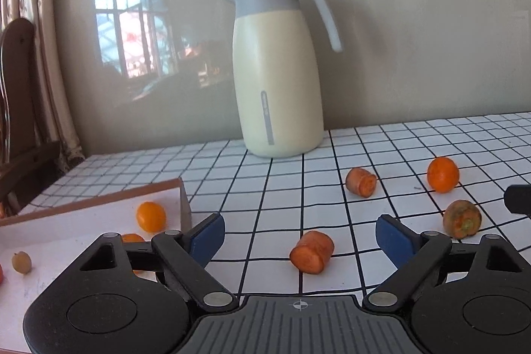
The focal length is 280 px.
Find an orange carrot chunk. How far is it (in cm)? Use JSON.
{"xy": [312, 252], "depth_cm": 20.6}
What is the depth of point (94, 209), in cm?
26.0
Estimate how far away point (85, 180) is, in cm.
42.7
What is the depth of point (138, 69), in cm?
52.3
